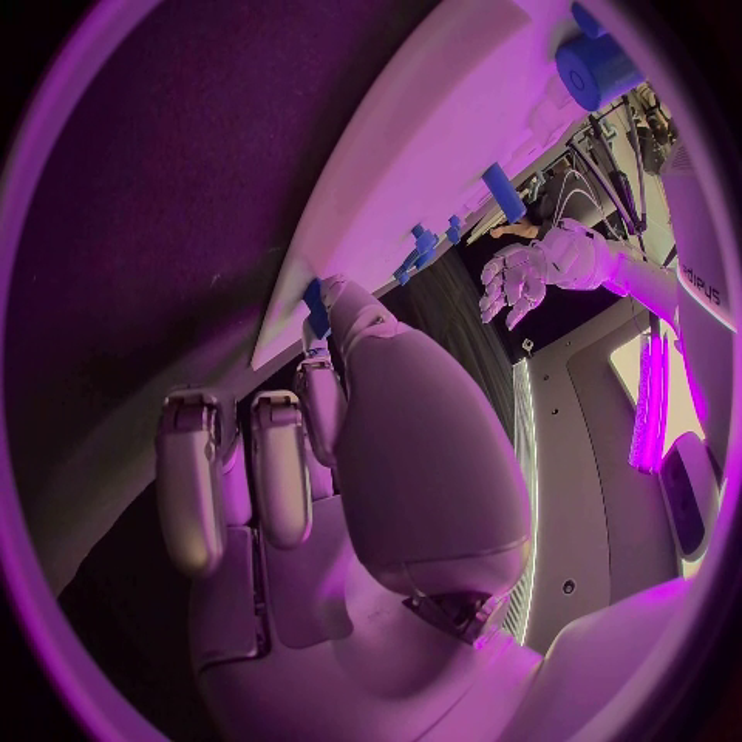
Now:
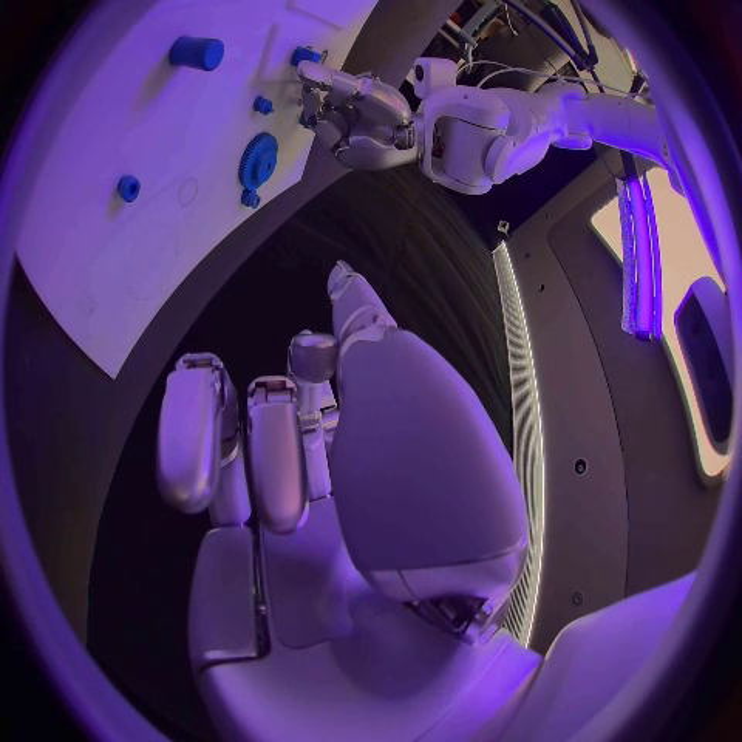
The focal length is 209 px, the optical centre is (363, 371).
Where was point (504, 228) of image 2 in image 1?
[528, 346]
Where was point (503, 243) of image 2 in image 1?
[524, 360]
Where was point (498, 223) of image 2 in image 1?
[523, 340]
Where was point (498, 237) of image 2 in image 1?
[521, 353]
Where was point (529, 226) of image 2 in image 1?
[551, 350]
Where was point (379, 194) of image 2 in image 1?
[432, 287]
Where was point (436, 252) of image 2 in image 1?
[469, 356]
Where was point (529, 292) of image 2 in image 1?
[543, 414]
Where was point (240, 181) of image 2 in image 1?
[403, 260]
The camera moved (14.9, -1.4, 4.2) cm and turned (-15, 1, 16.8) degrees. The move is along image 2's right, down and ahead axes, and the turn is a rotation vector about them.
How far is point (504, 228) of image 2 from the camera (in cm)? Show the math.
In image 1: (528, 346)
Lens distortion: too large to triangulate
Estimated depth ~ 237.1 cm
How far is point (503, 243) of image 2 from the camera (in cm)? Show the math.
In image 1: (524, 360)
Lens distortion: too large to triangulate
Estimated depth ~ 248.8 cm
